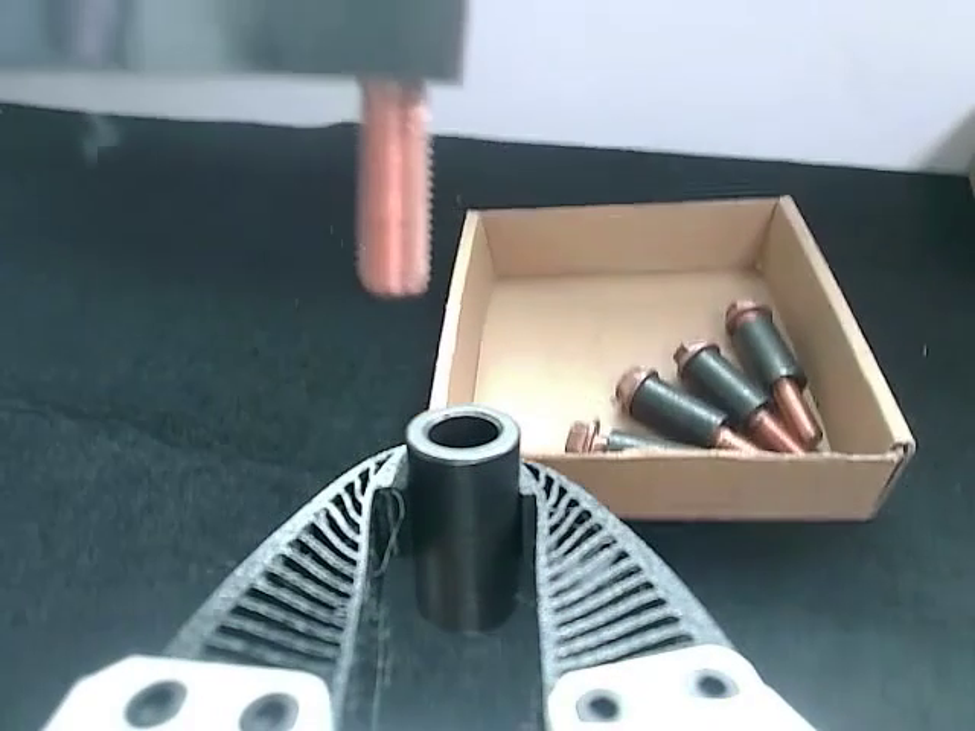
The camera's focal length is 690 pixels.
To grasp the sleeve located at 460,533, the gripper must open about 0.020 meters.
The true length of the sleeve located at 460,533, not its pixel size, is 0.040 meters.
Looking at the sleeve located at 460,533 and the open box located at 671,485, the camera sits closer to the sleeve.
